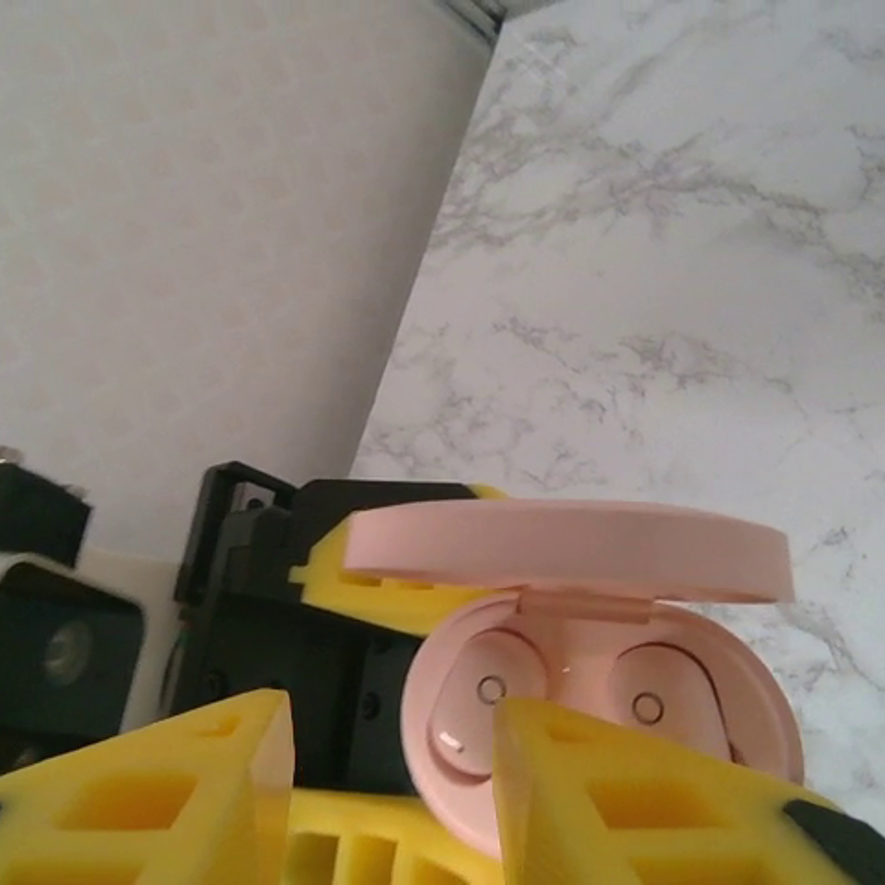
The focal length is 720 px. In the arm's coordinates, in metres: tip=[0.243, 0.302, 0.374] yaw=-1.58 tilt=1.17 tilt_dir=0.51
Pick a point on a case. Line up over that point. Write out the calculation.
Case: at (620, 679)
Spot straight below the gripper: right of the image
Gap right in the image ≈ 0.013 m (measured in the arm's xy plane; from this camera angle, the point appears left of the landing spot)
Gap up in the image ≈ 0.006 m
Image right, in the arm's axes = (cos(yaw), sin(yaw)) = (cos(-1.58), sin(-1.58)) = (-0.009, -1.000)
Image up, in the arm's axes = (-sin(yaw), cos(yaw)) = (1.000, -0.009)
Move = gap right * image right + gap up * image up = 0.013 * (-0.009, -1.000) + 0.006 * (1.000, -0.009) = (0.006, -0.013) m
Goal = tip + move = (0.243, 0.302) + (0.006, -0.013) = (0.249, 0.289) m
Length of the move = sqrt(0.006^2 + (-0.013)^2) = 0.014 m
Lined up already (within 0.02 m)? 0.014 < 0.02, so yes
